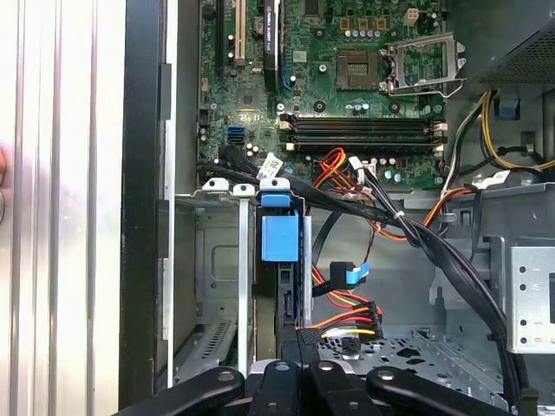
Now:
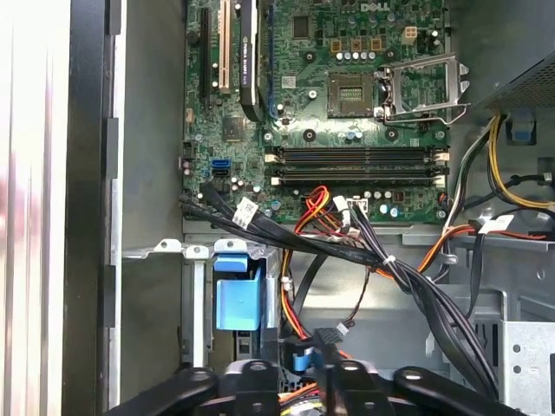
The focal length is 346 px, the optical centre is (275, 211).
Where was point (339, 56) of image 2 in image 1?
[347, 34]
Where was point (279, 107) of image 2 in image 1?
[292, 78]
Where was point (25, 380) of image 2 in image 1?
[33, 347]
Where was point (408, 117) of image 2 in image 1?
[409, 91]
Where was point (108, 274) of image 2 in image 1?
[162, 208]
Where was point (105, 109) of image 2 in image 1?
[160, 54]
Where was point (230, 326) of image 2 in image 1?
[273, 257]
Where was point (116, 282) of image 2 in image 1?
[170, 215]
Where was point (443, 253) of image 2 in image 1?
[442, 213]
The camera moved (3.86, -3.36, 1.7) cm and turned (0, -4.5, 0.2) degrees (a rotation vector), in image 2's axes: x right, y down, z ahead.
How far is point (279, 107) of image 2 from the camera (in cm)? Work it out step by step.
Same point in image 1: (292, 78)
Lens distortion: small
Corrected for the turn = (292, 78) rotated by (0, 4.5, -0.2) degrees = (319, 77)
Parallax in x = 319 − 279 = 40 px
Pixels from centre = 319 − 275 = 44 px
Depth = (focal length × move right − pixels from centre × move ahead) / parallax = (346 × 3.86 − 44 × 1.7) / 40 = (1335.56 − 74.8) / 40 = 1260.76 / 40 = 31.5 cm
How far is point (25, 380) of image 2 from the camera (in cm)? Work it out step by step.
Same point in image 1: (33, 347)
Lens distortion: small
Corrected for the turn = (33, 347) rotated by (0, 4.5, -0.2) degrees = (72, 341)
Parallax in x = 72 − 25 = 47 px
Pixels from centre = 72 − 275 = -203 px
Depth = (focal length × move right − pixels from centre × move ahead) / parallax = (346 × 3.86 − (-203) × 1.7) / 47 = (1335.56 − (-345.1)) / 47 = 1680.66 / 47 = 35.8 cm
